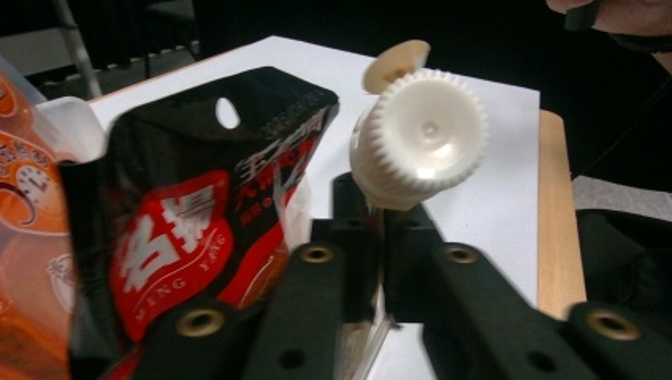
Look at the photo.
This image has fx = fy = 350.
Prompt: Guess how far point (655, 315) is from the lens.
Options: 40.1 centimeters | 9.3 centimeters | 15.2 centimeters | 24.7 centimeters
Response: 24.7 centimeters

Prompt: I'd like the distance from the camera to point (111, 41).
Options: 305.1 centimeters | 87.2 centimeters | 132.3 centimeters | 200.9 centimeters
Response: 200.9 centimeters

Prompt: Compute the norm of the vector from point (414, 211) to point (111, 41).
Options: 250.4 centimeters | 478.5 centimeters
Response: 250.4 centimeters

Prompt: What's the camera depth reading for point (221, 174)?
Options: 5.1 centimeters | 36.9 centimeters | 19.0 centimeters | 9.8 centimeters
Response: 9.8 centimeters

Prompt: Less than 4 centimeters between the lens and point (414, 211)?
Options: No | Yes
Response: No

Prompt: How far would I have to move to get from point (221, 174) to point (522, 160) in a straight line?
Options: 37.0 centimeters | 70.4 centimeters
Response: 37.0 centimeters

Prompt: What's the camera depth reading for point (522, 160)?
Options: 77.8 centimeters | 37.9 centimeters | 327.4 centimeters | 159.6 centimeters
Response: 37.9 centimeters

